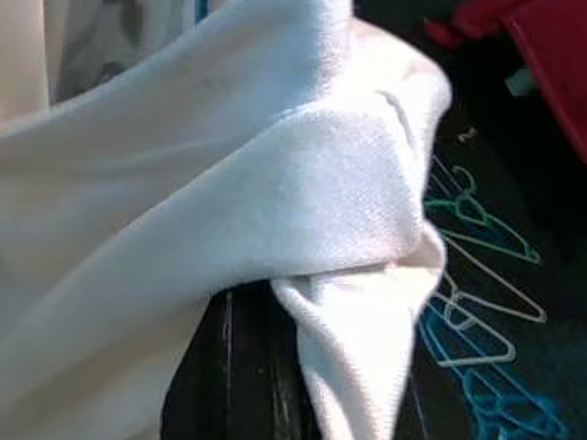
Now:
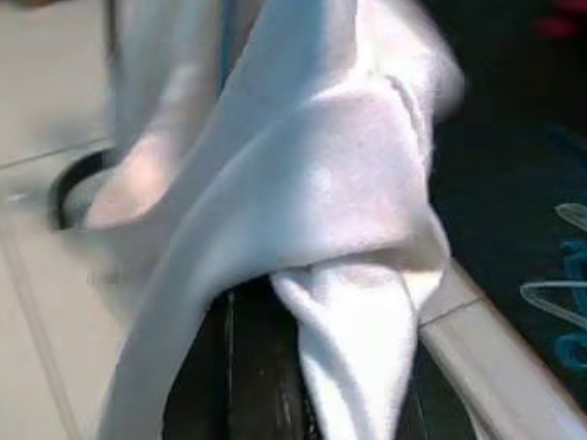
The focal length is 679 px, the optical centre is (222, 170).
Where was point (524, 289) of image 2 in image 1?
hidden
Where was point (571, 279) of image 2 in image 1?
hidden
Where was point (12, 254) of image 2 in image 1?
out of view
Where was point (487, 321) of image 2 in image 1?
hidden
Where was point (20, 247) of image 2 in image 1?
out of view
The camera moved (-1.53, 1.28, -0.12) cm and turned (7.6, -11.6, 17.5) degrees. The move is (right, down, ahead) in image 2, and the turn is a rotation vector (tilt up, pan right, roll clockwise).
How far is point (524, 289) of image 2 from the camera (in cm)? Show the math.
In image 1: hidden, so can't triangulate
Depth by eye ≈ 105.6 cm
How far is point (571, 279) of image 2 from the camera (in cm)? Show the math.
In image 1: hidden, so can't triangulate
Depth by eye ≈ 107.1 cm
